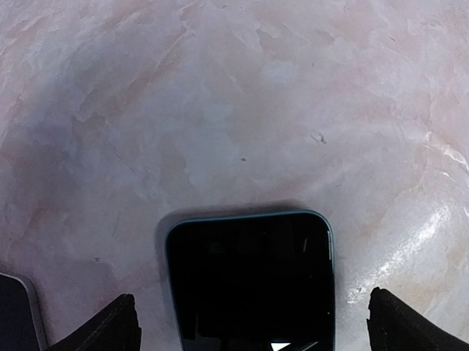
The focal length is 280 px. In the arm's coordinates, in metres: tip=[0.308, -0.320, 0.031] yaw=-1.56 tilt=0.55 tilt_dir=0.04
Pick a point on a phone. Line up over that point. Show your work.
Phone: at (251, 277)
Spot straight below the gripper: (253, 292)
Offset right in the image ~ -0.001 m
Offset up in the image ~ 0.007 m
Image right, in the arm's axes = (cos(yaw), sin(yaw)) = (cos(-1.56), sin(-1.56)) = (0.011, -1.000)
Image up, in the arm's axes = (-sin(yaw), cos(yaw)) = (1.000, 0.011)
Move = offset right * image right + offset up * image up = -0.001 * (0.011, -1.000) + 0.007 * (1.000, 0.011) = (0.007, 0.001) m
Goal = tip + move = (0.308, -0.320) + (0.007, 0.001) = (0.315, -0.319) m
Length of the move = sqrt(0.007**2 + 0.001**2) = 0.007 m
Lined up to begin with (within 0.02 m)? 0.007 < 0.02, so yes
